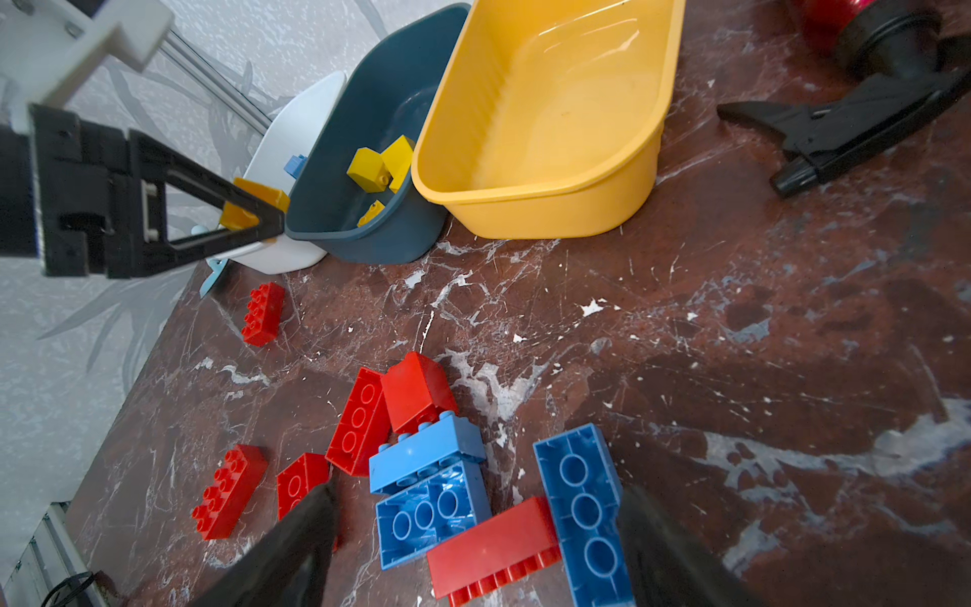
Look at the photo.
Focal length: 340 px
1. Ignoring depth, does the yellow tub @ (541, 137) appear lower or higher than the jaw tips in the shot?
Higher.
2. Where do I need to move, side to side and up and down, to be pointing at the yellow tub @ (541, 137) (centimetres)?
6.0 centimetres to the right and 7.6 centimetres up.
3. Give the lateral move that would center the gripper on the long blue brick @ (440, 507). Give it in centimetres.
1.6 centimetres to the left.
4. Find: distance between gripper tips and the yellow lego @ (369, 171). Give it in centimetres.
Roughly 34.3 centimetres.
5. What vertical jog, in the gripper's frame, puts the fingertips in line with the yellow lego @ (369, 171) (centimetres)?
4.3 centimetres up.
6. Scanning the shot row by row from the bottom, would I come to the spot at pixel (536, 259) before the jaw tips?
No.
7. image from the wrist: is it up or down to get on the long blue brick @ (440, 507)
Down.
